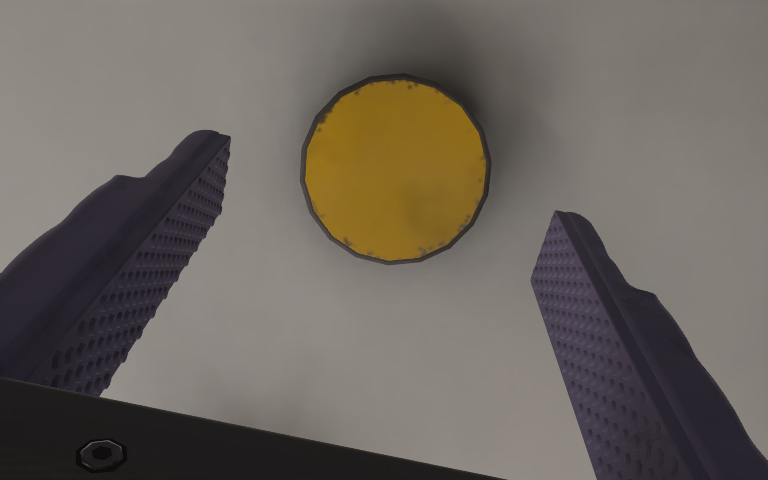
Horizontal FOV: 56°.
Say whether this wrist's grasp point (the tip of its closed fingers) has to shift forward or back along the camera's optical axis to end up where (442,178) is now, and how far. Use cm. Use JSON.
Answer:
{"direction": "forward", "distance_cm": 2.9}

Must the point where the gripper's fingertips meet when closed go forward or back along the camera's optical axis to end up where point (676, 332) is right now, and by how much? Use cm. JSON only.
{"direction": "back", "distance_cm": 6.0}

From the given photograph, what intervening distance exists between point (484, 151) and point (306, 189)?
0.197 feet

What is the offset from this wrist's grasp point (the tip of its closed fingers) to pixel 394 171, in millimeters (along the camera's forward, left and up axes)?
(28, -3, 14)

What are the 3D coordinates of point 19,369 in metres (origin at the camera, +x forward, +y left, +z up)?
(0.095, 0.048, -0.017)

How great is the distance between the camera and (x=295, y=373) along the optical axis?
0.276 metres

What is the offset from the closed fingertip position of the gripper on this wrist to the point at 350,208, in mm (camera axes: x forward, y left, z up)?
(30, 12, 2)

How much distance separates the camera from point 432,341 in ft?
0.900

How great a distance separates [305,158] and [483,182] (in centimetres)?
5.9

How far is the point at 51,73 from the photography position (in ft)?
0.830

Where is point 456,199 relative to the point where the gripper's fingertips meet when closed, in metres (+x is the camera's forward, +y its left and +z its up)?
(0.030, -0.024, 0.005)

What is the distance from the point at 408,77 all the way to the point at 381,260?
0.061 meters

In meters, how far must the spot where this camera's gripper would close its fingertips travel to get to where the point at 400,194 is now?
0.031

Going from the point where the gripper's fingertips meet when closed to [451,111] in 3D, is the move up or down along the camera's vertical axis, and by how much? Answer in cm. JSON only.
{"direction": "up", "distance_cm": 3.3}

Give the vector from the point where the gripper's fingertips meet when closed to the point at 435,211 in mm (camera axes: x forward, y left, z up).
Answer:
(31, -17, 1)

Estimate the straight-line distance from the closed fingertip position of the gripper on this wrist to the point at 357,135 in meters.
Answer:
0.037

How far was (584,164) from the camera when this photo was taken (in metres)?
0.262

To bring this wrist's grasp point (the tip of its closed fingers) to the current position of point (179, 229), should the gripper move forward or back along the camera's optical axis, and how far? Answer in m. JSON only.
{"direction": "back", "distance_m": 0.050}

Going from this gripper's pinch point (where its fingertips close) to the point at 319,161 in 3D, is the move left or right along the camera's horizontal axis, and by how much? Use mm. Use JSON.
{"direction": "left", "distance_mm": 22}

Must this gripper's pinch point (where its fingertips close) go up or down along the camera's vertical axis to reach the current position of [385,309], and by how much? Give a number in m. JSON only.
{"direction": "down", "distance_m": 0.035}
